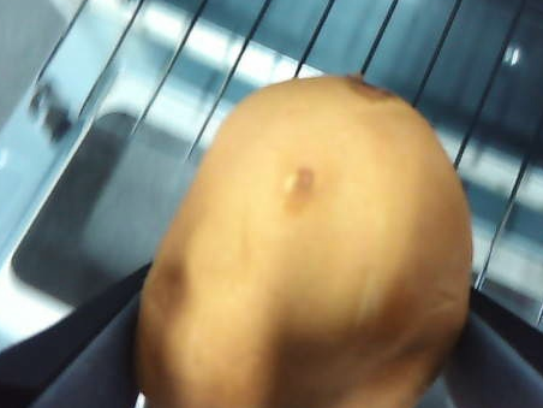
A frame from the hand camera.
What's the depth to the spot at pixel (379, 396)?
=> approx. 0.089 meters
Report the depth value at the potato at (309, 268).
=> approx. 0.079 meters
If you measured straight from the spot at pixel (308, 283) to the potato at (309, 268) with a ruler, what would you get?
=> approx. 0.002 meters
How far from the camera would you say the spot at pixel (308, 283) is?
=> approx. 0.079 meters
